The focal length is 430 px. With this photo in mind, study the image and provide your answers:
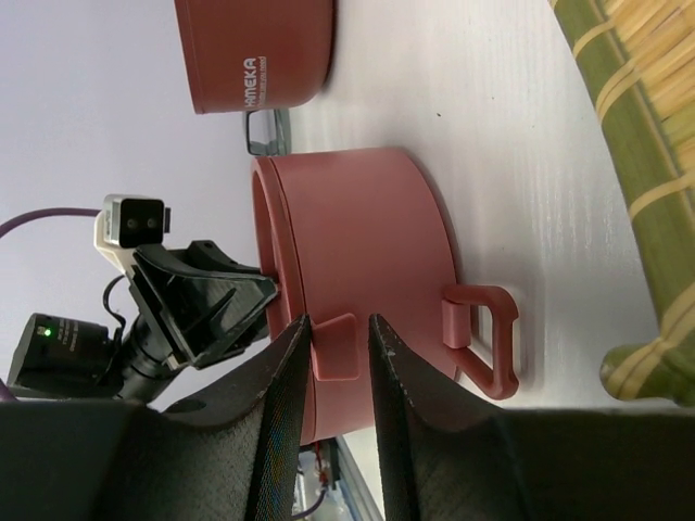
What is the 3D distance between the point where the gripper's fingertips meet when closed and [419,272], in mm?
40

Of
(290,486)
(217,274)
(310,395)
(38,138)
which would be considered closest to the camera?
(290,486)

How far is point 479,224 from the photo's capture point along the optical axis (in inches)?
6.07

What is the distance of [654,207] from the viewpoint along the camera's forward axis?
0.229ft

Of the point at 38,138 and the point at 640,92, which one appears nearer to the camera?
the point at 640,92

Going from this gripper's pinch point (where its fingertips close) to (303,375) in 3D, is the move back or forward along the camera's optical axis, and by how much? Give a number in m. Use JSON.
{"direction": "back", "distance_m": 0.023}

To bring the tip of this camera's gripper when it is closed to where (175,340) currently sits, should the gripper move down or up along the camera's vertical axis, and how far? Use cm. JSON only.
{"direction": "down", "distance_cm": 3.5}

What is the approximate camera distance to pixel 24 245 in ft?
2.365

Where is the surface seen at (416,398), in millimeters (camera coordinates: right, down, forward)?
(13, 25, 80)

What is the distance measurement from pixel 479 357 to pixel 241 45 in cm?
23.2

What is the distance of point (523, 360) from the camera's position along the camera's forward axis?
13.9 cm

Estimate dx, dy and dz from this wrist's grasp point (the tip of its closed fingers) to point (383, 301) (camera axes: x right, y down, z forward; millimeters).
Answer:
(18, -6, 14)

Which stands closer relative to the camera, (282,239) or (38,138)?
(282,239)

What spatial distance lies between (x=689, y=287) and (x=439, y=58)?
0.134 metres

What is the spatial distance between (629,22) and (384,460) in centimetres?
10.2

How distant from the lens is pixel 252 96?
0.977 feet

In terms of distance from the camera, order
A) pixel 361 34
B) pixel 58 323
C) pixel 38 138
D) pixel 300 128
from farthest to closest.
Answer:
pixel 38 138
pixel 300 128
pixel 58 323
pixel 361 34

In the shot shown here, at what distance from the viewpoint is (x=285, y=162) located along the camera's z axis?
0.610 feet

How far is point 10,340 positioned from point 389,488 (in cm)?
89.0

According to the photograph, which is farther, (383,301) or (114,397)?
(114,397)

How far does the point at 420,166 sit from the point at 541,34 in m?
0.084

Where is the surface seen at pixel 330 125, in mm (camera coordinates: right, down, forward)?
(-13, -109, 334)

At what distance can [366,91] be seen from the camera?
24.7 cm

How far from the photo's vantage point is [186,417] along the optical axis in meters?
0.064

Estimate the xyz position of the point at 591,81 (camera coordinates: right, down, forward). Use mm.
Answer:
(49, -37, 85)

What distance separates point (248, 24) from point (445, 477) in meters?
0.279

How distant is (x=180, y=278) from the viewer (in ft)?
1.035
